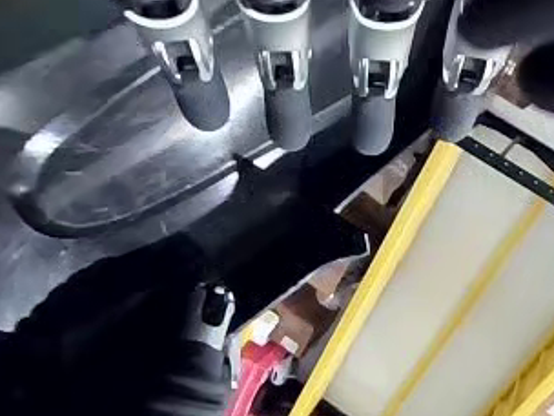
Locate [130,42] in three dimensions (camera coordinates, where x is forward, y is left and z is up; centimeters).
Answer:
(21.7, 4.9, 5.5)

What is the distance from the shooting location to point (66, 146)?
0.797ft

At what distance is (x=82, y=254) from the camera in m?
0.28

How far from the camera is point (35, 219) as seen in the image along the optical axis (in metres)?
0.26

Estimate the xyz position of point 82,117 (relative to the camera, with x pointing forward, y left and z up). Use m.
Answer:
(0.237, 0.073, 0.033)

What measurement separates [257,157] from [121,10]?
0.18 m

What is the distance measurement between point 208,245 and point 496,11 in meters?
0.27

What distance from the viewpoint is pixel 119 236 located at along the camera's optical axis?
0.952ft

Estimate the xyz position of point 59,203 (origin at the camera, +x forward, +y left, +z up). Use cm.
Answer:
(25.9, 9.1, 0.0)

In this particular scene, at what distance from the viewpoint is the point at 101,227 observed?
28.1 cm

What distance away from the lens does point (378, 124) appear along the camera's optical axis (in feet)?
0.66

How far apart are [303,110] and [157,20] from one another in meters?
0.07

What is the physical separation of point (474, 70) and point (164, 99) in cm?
13.6

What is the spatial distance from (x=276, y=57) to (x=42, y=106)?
10.1 cm

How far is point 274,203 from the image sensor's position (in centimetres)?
34.2

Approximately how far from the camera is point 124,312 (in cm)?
29.3

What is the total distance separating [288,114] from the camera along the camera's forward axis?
0.19m
